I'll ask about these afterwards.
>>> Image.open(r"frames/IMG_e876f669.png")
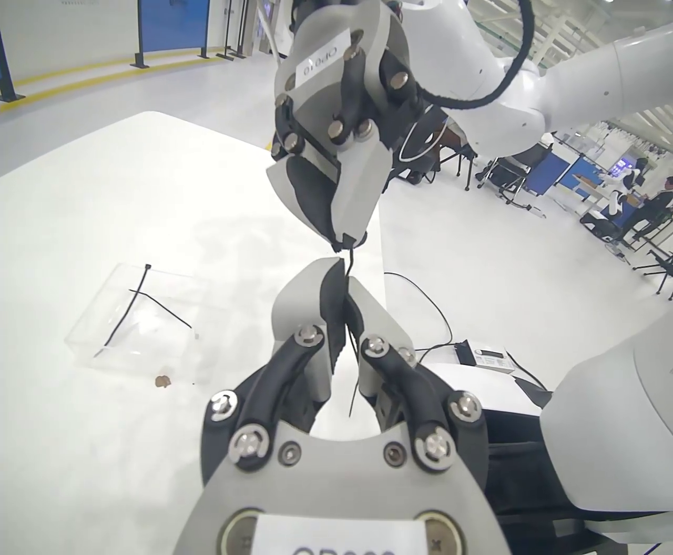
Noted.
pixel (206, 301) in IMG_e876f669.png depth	30 centimetres
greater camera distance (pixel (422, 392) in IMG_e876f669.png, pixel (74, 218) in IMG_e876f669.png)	Pixel (74, 218) in IMG_e876f669.png
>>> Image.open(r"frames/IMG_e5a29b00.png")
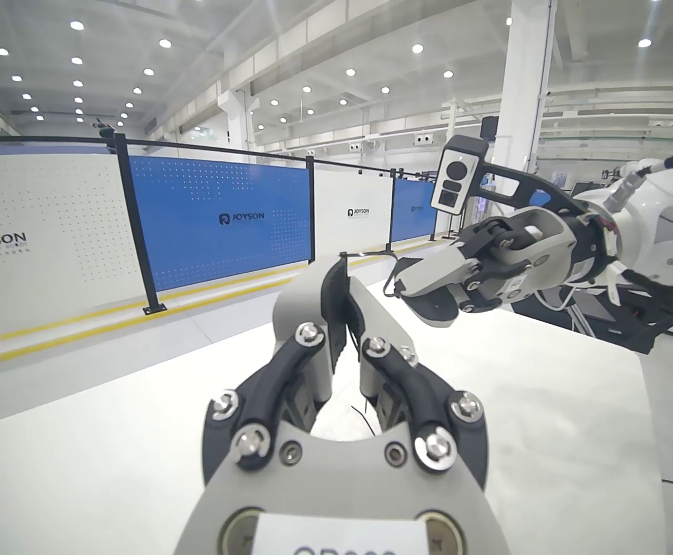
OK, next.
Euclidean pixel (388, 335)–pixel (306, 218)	264 centimetres
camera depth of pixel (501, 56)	375 centimetres
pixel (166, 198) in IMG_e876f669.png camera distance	39 centimetres
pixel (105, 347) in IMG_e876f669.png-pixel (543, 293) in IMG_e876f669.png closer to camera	Pixel (105, 347) in IMG_e876f669.png
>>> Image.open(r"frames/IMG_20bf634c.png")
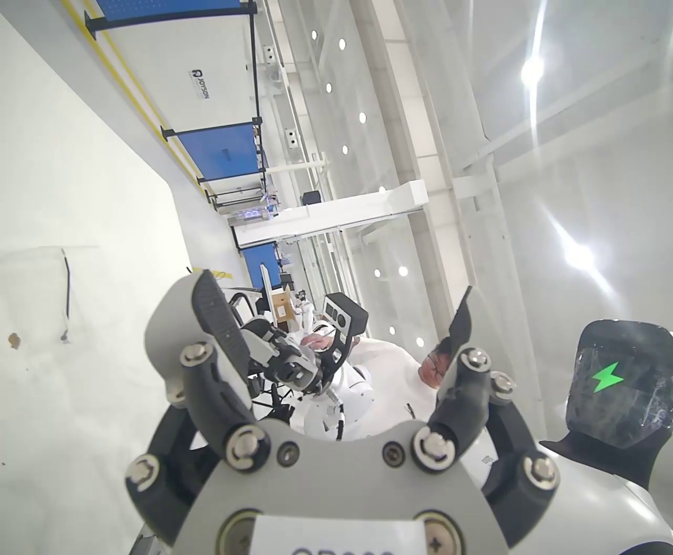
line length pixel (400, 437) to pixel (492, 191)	444 centimetres
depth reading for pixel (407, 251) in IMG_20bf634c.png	505 centimetres
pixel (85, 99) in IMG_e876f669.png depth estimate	165 centimetres
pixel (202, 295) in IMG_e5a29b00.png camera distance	205 centimetres
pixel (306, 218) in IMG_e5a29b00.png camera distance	263 centimetres
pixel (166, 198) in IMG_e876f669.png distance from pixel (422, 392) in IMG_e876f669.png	46 centimetres
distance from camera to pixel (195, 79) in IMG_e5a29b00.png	457 centimetres
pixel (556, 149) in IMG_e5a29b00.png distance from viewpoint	409 centimetres
